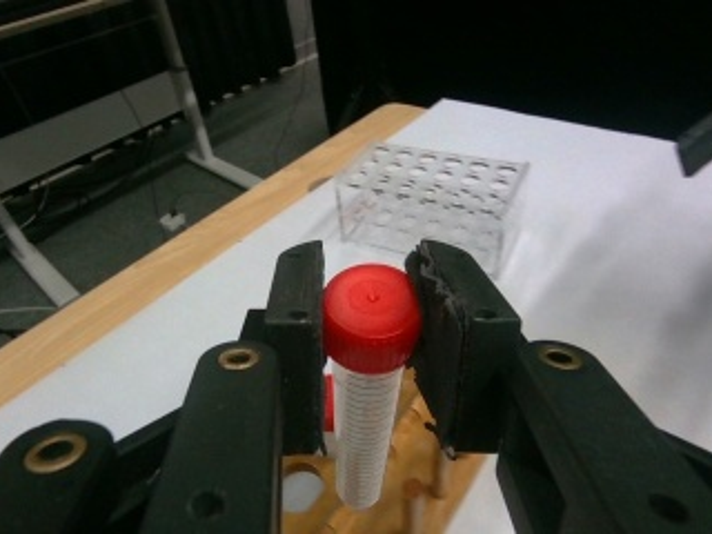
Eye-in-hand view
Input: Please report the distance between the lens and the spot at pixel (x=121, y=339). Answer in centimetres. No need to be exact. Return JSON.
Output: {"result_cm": 40}
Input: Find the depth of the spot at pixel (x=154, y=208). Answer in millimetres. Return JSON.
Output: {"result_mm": 1734}
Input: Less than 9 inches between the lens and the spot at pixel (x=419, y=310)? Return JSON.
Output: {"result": true}
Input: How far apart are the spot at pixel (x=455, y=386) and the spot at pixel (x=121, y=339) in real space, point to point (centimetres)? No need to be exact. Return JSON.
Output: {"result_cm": 40}
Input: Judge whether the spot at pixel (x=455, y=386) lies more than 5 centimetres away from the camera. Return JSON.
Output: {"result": true}
